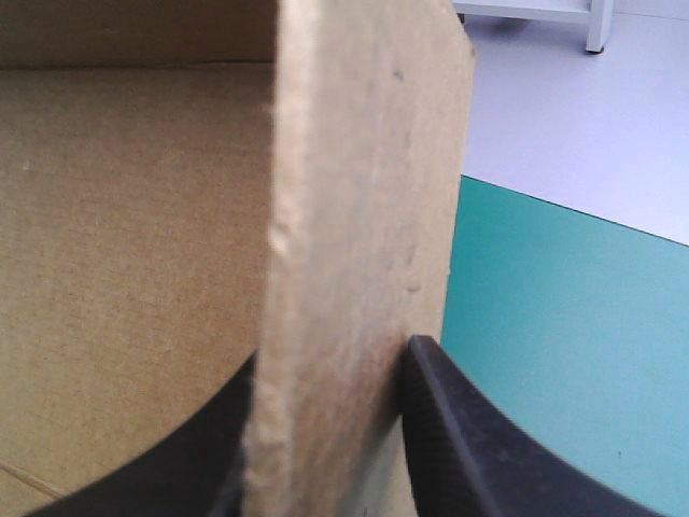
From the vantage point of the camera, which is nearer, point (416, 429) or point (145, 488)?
point (145, 488)

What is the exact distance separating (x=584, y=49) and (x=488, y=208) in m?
1.496

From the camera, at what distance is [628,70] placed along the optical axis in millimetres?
1704

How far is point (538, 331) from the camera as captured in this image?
0.498m

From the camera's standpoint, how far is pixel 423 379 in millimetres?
98

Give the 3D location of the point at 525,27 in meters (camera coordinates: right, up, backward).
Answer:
(0.678, 0.766, -1.993)

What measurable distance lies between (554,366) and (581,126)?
1.309 m

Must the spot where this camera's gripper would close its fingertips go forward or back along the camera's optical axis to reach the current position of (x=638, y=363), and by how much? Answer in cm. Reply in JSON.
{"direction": "forward", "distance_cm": 33.4}

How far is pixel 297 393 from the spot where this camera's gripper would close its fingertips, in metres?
0.049

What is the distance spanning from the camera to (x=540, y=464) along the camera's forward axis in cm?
7.2

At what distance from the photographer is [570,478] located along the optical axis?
2.70 inches

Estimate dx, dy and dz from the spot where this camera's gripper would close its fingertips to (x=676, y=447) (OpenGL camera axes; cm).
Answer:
(25.3, -13.2, -28.7)

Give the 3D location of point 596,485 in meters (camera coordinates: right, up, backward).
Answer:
(0.032, -0.032, -0.067)

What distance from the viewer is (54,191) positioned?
0.764 ft

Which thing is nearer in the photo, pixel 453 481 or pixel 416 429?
pixel 453 481

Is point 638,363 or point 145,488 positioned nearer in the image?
point 145,488

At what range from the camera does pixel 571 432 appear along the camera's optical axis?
43.6 centimetres

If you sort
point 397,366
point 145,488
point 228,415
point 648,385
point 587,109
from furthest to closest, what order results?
point 587,109 > point 648,385 > point 397,366 > point 228,415 > point 145,488

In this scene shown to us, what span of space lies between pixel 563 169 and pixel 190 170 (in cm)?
146.5

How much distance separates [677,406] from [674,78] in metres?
1.557

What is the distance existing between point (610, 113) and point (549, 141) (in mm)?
209

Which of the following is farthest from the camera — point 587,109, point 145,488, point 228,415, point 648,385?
point 587,109

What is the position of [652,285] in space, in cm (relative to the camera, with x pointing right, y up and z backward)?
(28.7, -4.9, -49.7)

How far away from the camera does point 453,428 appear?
82mm

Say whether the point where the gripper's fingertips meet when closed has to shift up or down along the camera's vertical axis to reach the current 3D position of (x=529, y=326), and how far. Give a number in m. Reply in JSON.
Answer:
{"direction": "down", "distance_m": 0.056}

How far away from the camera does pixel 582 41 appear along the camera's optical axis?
1846 millimetres

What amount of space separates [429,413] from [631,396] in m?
0.425
